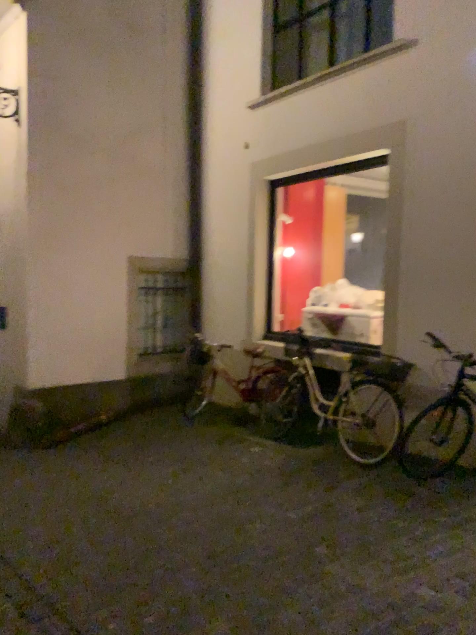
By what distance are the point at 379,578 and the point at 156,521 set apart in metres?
1.53

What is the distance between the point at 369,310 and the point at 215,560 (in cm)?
278

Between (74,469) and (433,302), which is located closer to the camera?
(433,302)

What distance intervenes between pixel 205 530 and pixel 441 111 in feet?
11.9

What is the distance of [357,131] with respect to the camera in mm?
4883

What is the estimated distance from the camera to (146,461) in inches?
195

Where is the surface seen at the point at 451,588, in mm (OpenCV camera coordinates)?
(1034, 1339, 2568)

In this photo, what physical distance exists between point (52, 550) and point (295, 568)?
4.86 feet

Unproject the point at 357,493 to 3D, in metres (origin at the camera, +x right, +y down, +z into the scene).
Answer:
(0.86, 1.32, 3.83)

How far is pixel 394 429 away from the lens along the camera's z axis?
4.63 metres

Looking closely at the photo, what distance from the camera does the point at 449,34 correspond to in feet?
13.7

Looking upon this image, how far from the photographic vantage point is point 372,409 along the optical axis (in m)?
4.64

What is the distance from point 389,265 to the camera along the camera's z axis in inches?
185

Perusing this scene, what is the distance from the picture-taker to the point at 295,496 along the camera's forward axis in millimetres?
3859

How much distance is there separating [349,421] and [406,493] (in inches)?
41.9

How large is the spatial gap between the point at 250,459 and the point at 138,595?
7.27ft

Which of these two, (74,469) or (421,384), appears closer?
(421,384)

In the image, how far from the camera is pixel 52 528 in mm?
3559

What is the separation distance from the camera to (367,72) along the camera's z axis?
15.7 feet

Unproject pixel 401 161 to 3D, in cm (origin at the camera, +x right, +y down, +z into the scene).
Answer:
(141, -128, 455)
